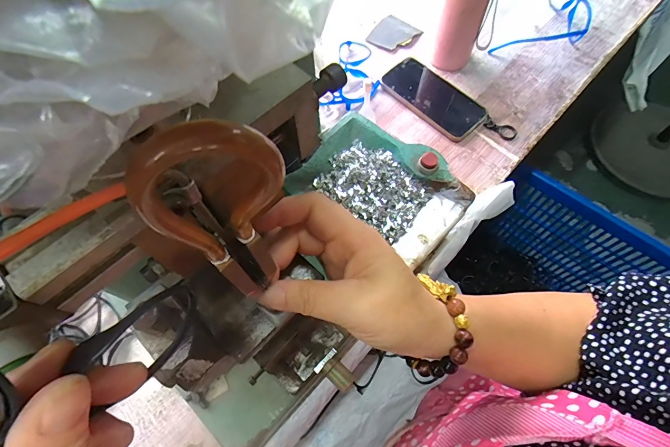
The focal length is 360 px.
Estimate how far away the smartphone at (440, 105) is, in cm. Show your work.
Edges: (392, 68), (475, 128)
Physical size parallel to the image plane ~ 15.6 cm
Size in pixels = sqrt((475 - 392)**2 + (128 - 68)**2) = 102 px
Distance from the camera = focal length * physical size / size in pixels = 360 * 15.6 / 102 = 55.1 cm
